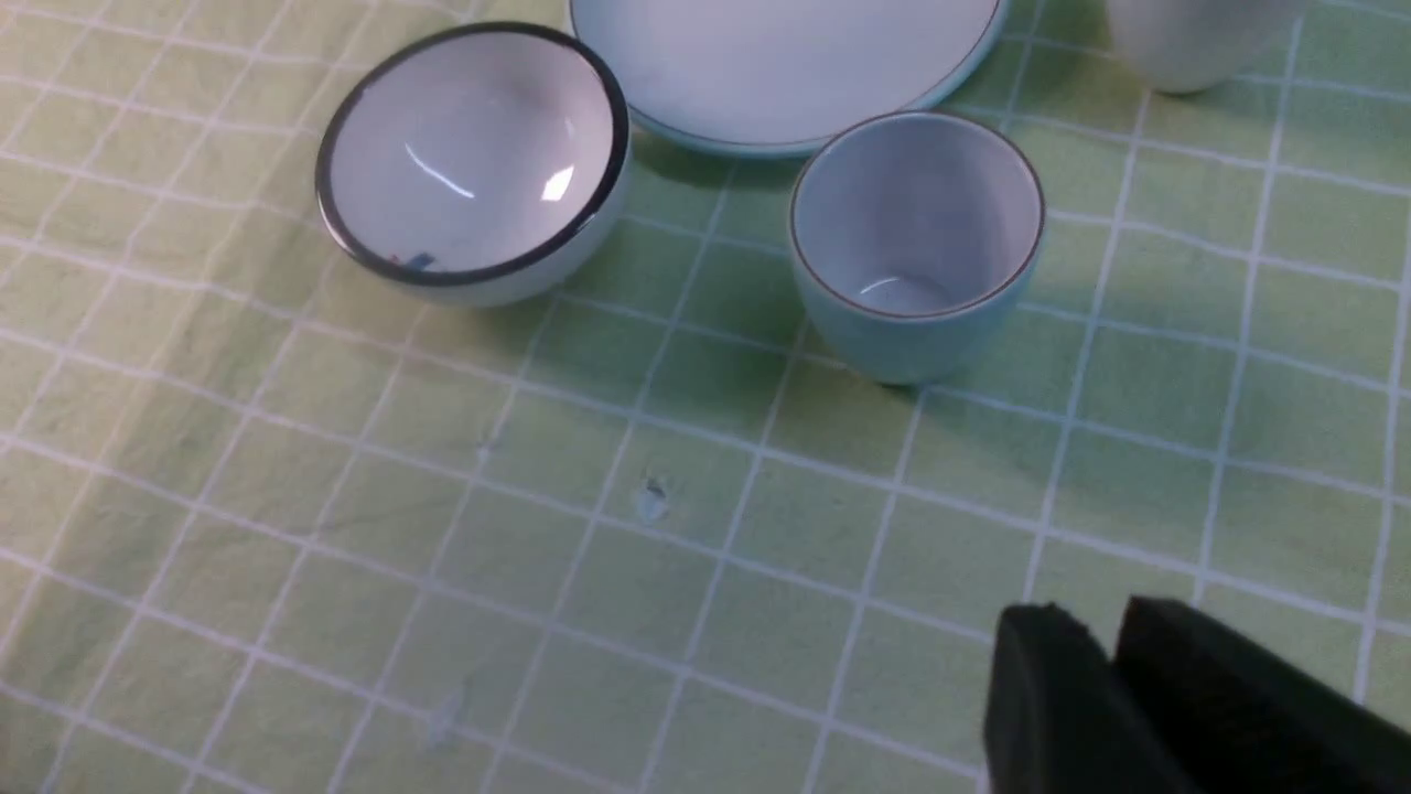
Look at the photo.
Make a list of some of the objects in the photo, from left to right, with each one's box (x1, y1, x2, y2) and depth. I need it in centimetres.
1. white bowl with black rim: [315, 22, 631, 307], 38.5 cm
2. white plate: [570, 0, 1010, 157], 41.0 cm
3. light blue cup: [789, 111, 1045, 385], 34.6 cm

